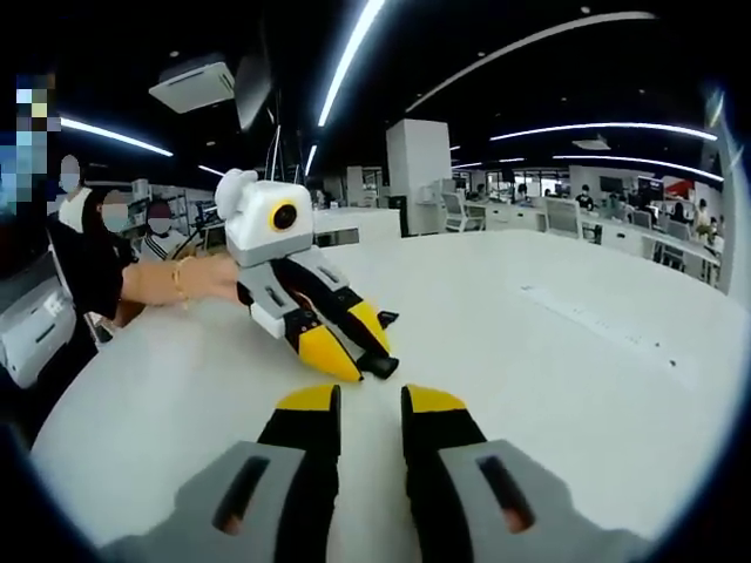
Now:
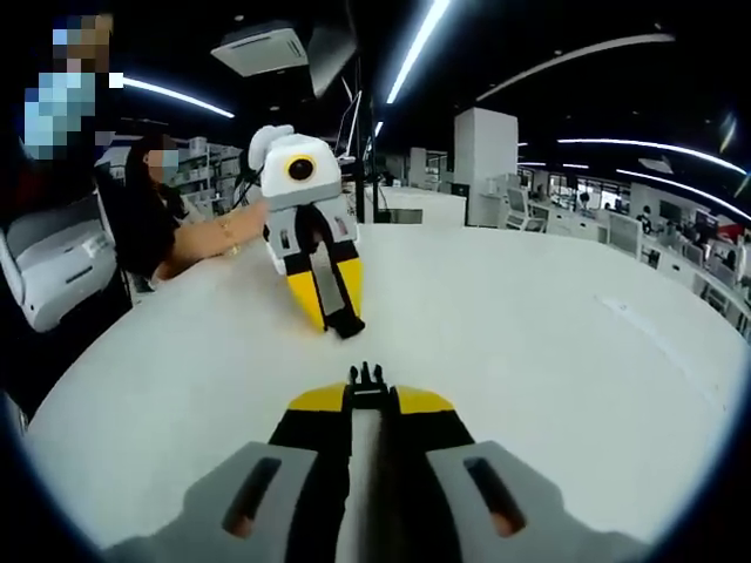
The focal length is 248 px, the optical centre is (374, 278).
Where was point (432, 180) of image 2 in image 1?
[371, 196]
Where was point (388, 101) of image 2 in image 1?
[320, 124]
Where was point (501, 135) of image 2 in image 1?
[433, 142]
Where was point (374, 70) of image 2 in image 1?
[303, 95]
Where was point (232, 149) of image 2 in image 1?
[173, 189]
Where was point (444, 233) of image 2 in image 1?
[360, 250]
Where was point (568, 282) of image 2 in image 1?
[474, 274]
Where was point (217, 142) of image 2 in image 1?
[158, 183]
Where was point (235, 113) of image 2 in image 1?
[173, 151]
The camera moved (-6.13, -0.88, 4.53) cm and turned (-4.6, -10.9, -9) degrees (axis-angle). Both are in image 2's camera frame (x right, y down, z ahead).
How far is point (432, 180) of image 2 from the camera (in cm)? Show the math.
Same point in image 1: (371, 196)
Lens distortion: too large to triangulate
Estimated depth ≈ 549.9 cm
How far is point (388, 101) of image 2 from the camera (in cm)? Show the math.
Same point in image 1: (320, 124)
Lens distortion: too large to triangulate
Estimated depth ≈ 416.6 cm
